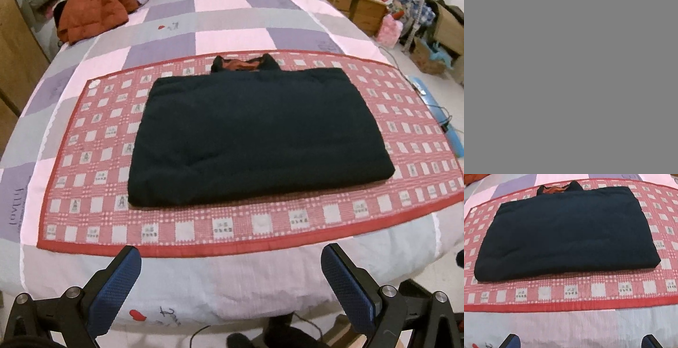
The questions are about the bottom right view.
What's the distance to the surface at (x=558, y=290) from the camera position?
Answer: I'd estimate 0.437 m.
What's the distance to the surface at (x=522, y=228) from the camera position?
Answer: I'd estimate 0.518 m.
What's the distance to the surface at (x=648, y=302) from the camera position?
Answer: I'd estimate 0.383 m.
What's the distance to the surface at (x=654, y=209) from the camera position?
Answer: I'd estimate 0.577 m.
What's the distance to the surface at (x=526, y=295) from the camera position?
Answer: I'd estimate 0.444 m.
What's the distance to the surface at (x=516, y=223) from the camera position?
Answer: I'd estimate 0.535 m.
